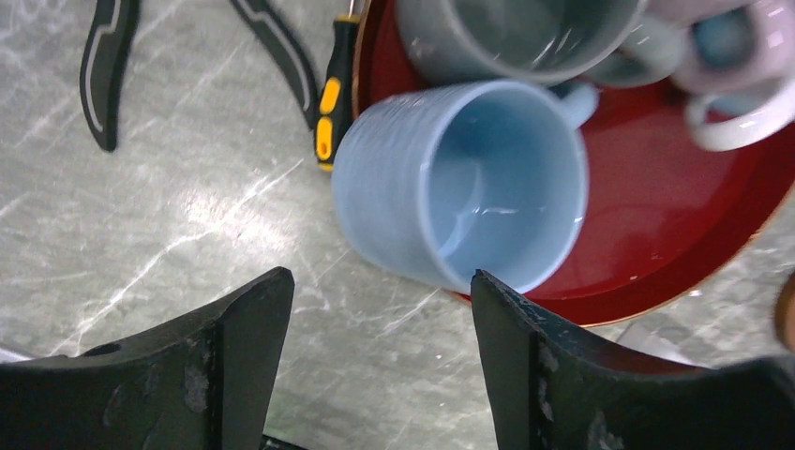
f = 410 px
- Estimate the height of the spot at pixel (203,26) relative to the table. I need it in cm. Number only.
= 0.0
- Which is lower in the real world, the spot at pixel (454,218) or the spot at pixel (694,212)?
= spot at pixel (694,212)
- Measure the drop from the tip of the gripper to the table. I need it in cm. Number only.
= 12.1
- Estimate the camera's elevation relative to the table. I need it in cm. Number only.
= 25.8
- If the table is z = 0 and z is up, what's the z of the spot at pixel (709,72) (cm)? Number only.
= 4.7
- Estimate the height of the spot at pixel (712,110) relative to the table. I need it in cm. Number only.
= 5.5
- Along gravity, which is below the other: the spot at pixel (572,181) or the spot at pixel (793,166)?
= spot at pixel (793,166)
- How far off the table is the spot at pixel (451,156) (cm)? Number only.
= 1.6
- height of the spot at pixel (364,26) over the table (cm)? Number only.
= 2.6
